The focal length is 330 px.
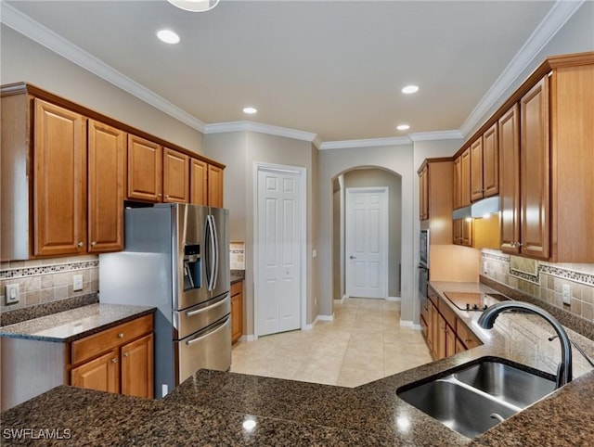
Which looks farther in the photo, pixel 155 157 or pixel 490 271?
pixel 490 271

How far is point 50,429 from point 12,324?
1891mm

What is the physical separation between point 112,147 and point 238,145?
6.66 feet

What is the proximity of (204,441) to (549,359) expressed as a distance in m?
1.68

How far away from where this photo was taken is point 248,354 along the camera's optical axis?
3.86m

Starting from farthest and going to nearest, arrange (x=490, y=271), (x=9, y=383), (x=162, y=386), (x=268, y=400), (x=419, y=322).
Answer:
(x=419, y=322)
(x=490, y=271)
(x=162, y=386)
(x=9, y=383)
(x=268, y=400)

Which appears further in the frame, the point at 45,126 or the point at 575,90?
the point at 45,126

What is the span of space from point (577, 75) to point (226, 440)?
2.11 meters

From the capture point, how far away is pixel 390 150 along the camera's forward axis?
5039 mm

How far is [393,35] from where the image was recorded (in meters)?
2.37

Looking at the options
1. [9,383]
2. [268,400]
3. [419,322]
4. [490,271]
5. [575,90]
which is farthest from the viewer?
[419,322]

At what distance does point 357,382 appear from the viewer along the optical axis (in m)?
3.15

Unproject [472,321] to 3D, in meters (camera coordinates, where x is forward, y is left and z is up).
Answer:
(2.28, -1.22, -0.68)

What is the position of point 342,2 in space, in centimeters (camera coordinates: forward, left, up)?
(203, -28, 137)

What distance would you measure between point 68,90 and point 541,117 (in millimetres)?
3213

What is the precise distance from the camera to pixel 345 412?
0.97m

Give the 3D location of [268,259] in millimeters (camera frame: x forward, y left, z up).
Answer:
(4523, 391, -493)

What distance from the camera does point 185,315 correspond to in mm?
2629

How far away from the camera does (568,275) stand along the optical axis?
2.06 meters

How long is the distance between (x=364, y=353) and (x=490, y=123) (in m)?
2.78

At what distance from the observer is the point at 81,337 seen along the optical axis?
6.37ft

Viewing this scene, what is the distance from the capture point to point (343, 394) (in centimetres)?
108

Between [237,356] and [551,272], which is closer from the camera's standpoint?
[551,272]
